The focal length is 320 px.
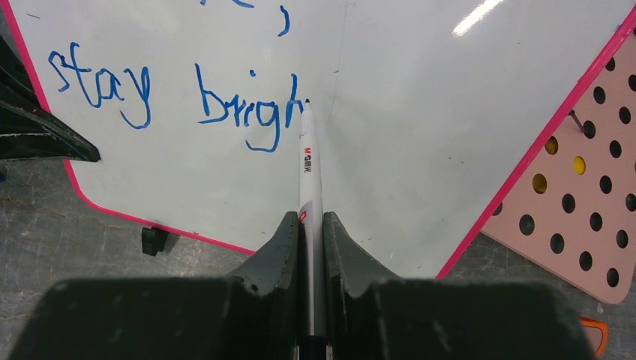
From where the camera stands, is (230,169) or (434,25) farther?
(230,169)

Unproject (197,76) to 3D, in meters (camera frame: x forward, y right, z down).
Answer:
(0.210, -0.077, -0.068)

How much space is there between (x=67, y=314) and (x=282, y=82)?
0.606 feet

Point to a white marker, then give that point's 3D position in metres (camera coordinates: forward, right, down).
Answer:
(307,172), at (0.147, -0.004, -0.004)

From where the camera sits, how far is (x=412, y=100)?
191 millimetres

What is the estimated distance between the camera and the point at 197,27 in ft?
0.627

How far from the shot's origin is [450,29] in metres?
0.166

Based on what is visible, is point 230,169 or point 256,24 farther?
point 230,169

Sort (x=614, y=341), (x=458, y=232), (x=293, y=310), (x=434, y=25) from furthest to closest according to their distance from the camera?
(x=614, y=341) > (x=458, y=232) > (x=434, y=25) > (x=293, y=310)

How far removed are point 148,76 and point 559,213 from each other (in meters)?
0.375

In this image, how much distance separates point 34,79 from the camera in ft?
0.781

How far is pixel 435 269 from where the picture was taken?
27.6cm

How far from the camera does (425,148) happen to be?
8.18 inches

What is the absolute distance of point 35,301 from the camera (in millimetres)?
33

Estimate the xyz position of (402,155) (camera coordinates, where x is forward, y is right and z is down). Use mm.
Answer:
(214, 57, -17)

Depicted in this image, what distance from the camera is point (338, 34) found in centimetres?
17.8

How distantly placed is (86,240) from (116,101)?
177 millimetres

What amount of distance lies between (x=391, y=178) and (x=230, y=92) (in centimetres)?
12.4
